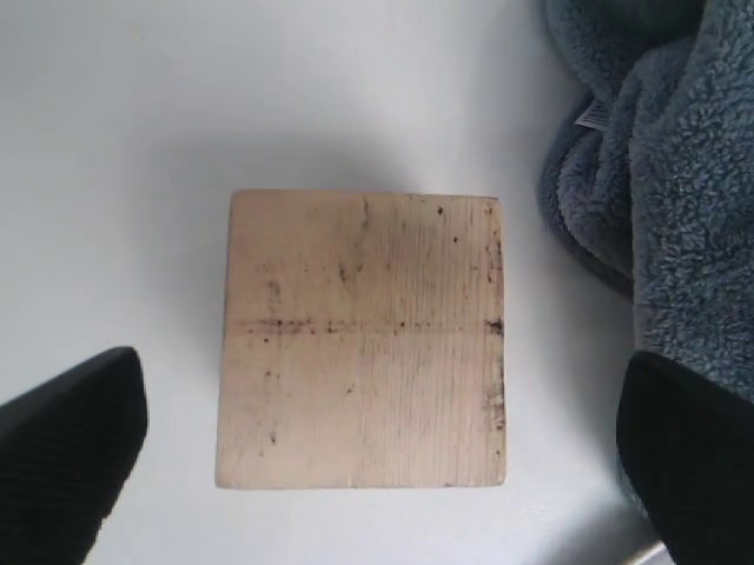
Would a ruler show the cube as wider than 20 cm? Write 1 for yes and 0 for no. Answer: 0
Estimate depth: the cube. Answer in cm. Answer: 15.7 cm
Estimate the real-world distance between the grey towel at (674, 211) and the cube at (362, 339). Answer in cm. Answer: 9.9 cm
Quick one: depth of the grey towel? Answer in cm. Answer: 17.2 cm
